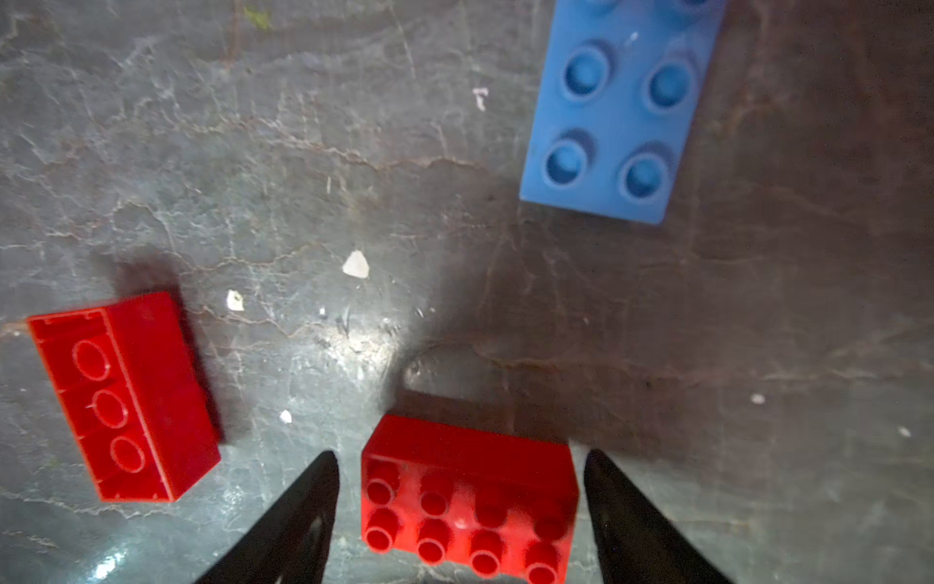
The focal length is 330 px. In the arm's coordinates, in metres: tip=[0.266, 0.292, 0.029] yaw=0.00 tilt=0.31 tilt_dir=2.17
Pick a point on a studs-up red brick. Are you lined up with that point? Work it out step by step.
Studs-up red brick: pixel (470, 500)
Where the gripper would land: (463, 472)
Gap right in the picture ≈ 0.002 m
Gap up in the picture ≈ -0.006 m
Picture right, in the arm's axes = (cos(yaw), sin(yaw)) = (cos(0.00), sin(0.00)) = (1.000, 0.000)
Picture up, in the arm's axes = (-sin(yaw), cos(yaw)) = (0.000, 1.000)
Move = gap right * picture right + gap up * picture up = 0.002 * (1.000, 0.000) + (-0.006) * (0.000, 1.000) = (0.002, -0.006) m
Target = tip + move = (0.266, 0.292) + (0.002, -0.006) = (0.268, 0.286) m
Length of the move = sqrt(0.002^2 + (-0.006)^2) = 0.006 m
Lined up (within 0.02 m)? 0.006 < 0.02, so yes
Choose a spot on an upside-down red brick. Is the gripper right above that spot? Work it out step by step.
Upside-down red brick: pixel (126, 399)
Where the gripper would land: (463, 472)
Gap right in the picture ≈ -0.110 m
Gap up in the picture ≈ 0.013 m
Picture right, in the arm's axes = (cos(yaw), sin(yaw)) = (cos(0.00), sin(0.00)) = (1.000, 0.000)
Picture up, in the arm's axes = (-sin(yaw), cos(yaw)) = (0.000, 1.000)
Move = gap right * picture right + gap up * picture up = -0.110 * (1.000, 0.000) + 0.013 * (0.000, 1.000) = (-0.110, 0.013) m
Target = tip + move = (0.266, 0.292) + (-0.110, 0.013) = (0.156, 0.305) m
Length of the move = sqrt((-0.110)^2 + 0.013^2) = 0.111 m
Lined up (within 0.02 m)? 0.111 >= 0.02, so no
